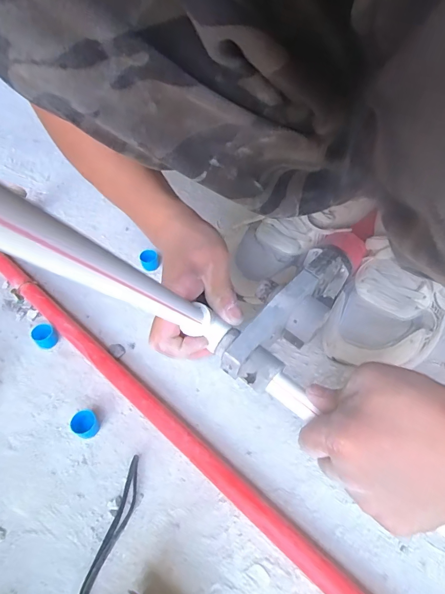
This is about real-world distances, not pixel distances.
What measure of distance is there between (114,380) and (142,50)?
0.296 metres

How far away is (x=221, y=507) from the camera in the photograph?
31.5cm

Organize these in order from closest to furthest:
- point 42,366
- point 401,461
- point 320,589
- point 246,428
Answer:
point 401,461 < point 320,589 < point 246,428 < point 42,366

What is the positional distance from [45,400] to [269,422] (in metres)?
0.236

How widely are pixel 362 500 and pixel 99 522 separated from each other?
222 millimetres

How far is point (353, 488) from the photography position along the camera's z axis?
0.753 ft

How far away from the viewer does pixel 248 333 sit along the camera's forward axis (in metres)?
0.311

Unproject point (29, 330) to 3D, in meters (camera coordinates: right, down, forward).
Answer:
(-0.234, 0.041, 0.433)

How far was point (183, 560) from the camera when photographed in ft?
0.961

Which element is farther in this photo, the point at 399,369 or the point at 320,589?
the point at 320,589

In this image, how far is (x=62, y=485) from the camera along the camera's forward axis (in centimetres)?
32.8

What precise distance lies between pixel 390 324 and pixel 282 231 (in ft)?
0.529

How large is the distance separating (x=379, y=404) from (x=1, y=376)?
0.379 meters

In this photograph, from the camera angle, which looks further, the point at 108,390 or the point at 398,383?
the point at 108,390

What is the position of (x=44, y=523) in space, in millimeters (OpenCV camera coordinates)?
(-154, 196, 309)

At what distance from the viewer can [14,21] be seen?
5.58 inches

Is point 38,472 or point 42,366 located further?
point 42,366

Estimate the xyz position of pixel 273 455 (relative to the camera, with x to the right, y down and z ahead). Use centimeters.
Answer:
(4.9, 15.1, 34.0)

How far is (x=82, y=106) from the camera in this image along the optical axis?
7.05 inches

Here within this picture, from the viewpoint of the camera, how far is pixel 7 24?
14.3 centimetres

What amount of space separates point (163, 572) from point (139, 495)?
0.062 m

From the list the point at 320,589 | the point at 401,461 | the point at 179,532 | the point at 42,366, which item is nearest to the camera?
the point at 401,461

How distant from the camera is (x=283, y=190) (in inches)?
12.73
